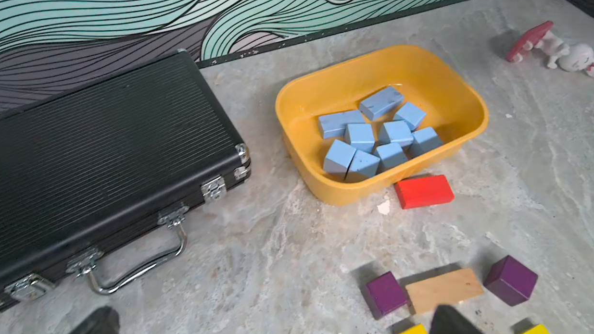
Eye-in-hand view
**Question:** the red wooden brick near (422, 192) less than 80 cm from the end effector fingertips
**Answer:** yep

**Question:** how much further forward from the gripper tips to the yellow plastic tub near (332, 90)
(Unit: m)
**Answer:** The yellow plastic tub near (332, 90): 0.38 m.

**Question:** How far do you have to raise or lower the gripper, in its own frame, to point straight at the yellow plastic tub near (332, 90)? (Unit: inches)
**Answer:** Go 3 in down.

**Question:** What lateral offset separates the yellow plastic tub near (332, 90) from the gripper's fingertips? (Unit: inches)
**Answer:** Approximately 3 in to the right.

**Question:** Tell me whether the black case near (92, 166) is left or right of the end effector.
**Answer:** Left, as far as I can tell.

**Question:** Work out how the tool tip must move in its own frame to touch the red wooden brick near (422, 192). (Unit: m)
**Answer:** It's 0.18 m to the right, 0.15 m down and 0.25 m forward in the gripper's frame.

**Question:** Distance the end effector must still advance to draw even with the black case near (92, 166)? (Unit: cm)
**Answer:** Approximately 24 cm.

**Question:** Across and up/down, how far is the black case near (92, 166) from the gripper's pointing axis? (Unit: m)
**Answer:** The sideways and vertical offset from the gripper's axis to the black case near (92, 166) is 0.20 m to the left and 0.10 m down.

